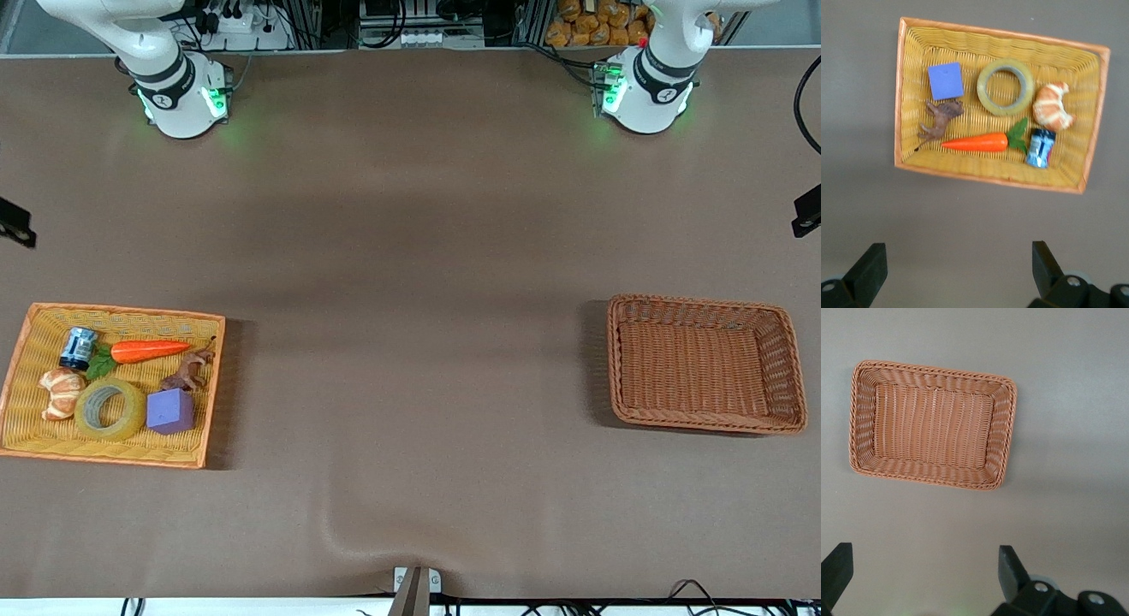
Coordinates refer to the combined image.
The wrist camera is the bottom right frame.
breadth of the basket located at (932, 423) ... 239 millimeters
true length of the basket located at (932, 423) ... 346 millimeters
